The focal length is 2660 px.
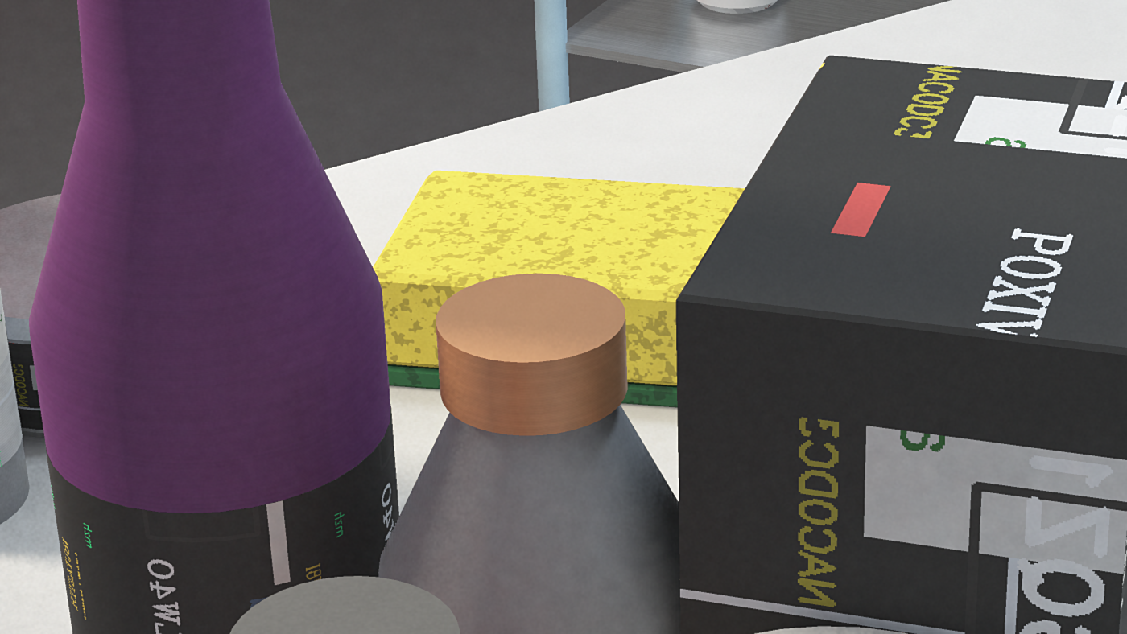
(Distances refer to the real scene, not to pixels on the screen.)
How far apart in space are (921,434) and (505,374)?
6.4cm

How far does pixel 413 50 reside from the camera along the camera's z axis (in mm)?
3035

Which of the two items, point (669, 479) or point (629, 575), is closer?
point (629, 575)

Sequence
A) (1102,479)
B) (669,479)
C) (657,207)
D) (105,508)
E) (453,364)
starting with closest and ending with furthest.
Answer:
(1102,479), (453,364), (105,508), (669,479), (657,207)

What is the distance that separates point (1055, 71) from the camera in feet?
2.90

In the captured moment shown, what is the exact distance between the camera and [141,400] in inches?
16.91

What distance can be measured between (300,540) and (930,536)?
110mm

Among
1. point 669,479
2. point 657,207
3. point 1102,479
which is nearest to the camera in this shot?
point 1102,479

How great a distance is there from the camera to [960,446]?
391mm

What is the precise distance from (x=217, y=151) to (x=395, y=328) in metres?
0.28

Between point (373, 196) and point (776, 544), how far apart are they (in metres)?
0.42

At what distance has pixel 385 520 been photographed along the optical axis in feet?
1.52

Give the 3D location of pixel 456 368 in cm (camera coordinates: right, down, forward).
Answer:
(-1.7, 0.8, 41.4)

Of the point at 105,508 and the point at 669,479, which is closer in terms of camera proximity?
the point at 105,508

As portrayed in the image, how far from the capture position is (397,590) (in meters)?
0.35

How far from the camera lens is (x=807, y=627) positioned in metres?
0.41

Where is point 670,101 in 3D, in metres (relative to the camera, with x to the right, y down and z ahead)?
(0.035, -0.070, 0.871)

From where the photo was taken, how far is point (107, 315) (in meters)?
0.43

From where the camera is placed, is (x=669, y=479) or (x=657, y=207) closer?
(x=669, y=479)

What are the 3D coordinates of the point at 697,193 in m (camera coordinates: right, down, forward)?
(0.037, -0.034, 0.730)

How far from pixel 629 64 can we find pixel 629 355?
7.566 ft

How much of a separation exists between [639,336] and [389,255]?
0.233 ft

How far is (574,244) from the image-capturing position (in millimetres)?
705
